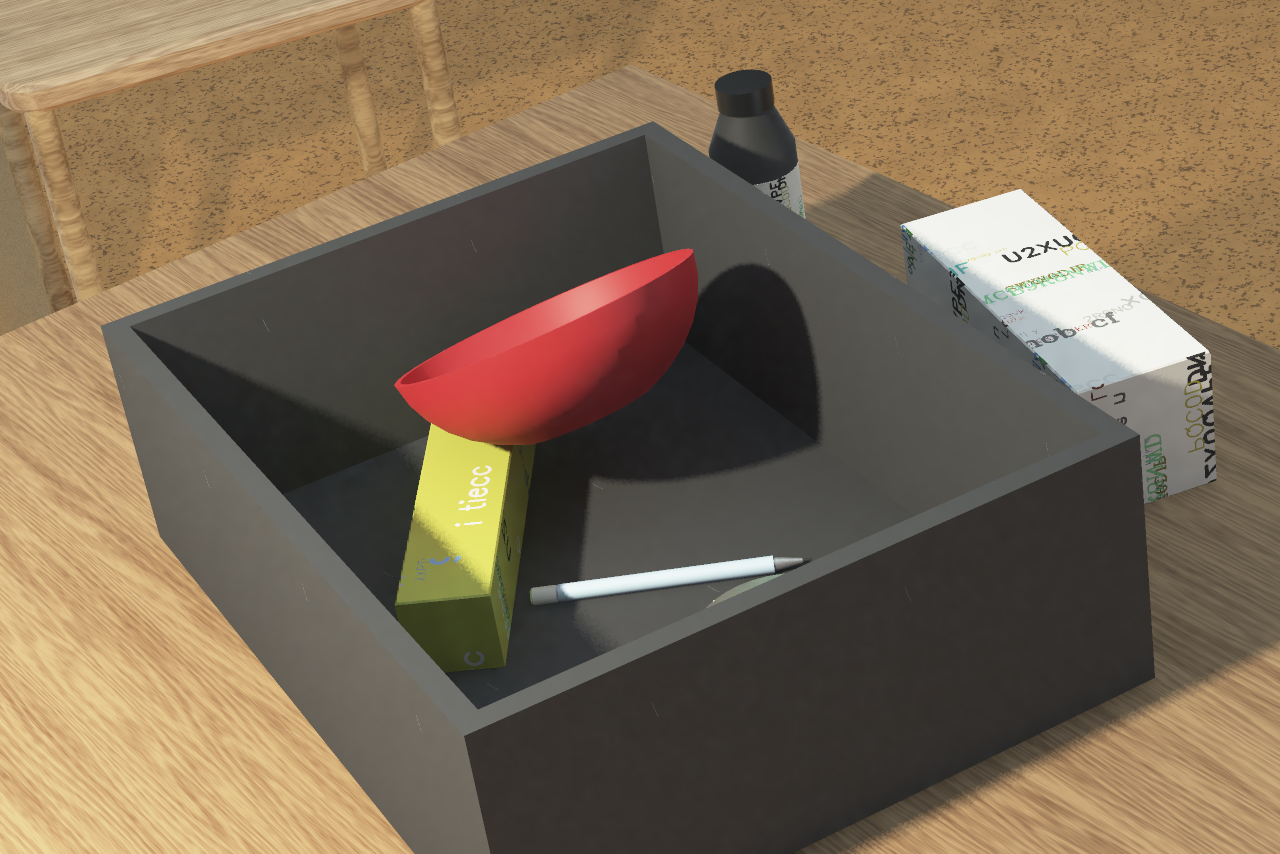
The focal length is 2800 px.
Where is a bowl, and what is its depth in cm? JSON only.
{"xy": [562, 359], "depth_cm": 123.0}
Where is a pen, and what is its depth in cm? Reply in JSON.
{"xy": [662, 579], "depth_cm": 126.5}
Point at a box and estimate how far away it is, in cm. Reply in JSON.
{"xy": [1073, 326], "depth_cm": 128.6}
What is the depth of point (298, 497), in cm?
138.4
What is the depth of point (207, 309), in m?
1.327
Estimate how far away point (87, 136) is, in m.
3.624
